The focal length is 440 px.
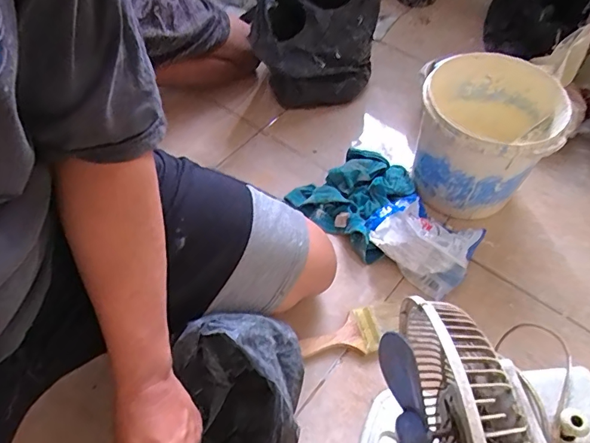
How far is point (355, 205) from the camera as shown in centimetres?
75.7

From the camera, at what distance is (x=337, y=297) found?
27.26 inches

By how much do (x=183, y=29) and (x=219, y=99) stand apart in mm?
178

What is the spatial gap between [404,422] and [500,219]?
505mm

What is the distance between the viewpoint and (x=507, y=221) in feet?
2.47

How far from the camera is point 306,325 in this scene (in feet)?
2.12

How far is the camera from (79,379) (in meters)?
0.61

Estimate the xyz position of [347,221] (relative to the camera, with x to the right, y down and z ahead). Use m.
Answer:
(0.087, 0.000, 0.735)

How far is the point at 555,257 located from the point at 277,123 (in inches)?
21.99

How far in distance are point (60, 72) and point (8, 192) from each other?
8.2 centimetres

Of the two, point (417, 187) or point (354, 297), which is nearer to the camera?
point (354, 297)

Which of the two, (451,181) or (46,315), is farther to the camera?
(451,181)

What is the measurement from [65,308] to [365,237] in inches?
17.41

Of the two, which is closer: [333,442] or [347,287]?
[333,442]

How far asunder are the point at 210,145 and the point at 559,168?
2.217ft

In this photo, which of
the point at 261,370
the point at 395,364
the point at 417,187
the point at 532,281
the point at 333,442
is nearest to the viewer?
the point at 395,364

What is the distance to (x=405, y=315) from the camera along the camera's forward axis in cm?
42.9

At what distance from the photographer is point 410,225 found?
64.9cm

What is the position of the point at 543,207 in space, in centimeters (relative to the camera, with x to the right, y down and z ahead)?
(44.4, -2.5, 77.9)

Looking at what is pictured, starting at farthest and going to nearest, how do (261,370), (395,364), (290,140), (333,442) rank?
1. (290,140)
2. (333,442)
3. (261,370)
4. (395,364)

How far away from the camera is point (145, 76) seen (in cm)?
34.5

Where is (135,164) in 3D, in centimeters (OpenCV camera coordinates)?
(-12.8, -4.5, 36.1)

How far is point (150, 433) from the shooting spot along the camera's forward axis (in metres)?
0.41
